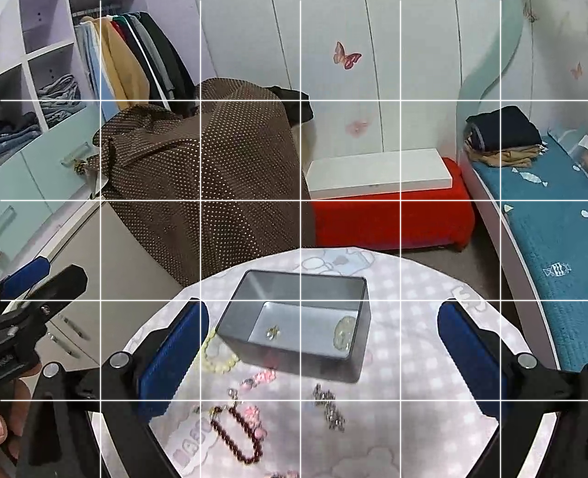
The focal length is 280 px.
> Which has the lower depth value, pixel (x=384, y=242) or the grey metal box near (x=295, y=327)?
the grey metal box near (x=295, y=327)
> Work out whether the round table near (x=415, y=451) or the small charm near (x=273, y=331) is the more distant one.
the small charm
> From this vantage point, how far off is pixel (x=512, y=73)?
roughly 83.0 cm
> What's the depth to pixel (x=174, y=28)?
roughly 97.2 cm
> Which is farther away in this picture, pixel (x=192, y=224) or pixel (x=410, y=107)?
pixel (x=410, y=107)
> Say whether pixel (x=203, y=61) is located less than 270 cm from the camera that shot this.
yep
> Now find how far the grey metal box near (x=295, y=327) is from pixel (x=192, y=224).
roughly 56.2 cm
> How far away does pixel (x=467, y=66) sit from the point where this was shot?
roughly 90.2 cm
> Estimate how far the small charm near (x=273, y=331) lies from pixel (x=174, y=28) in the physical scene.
roughly 136.8 cm
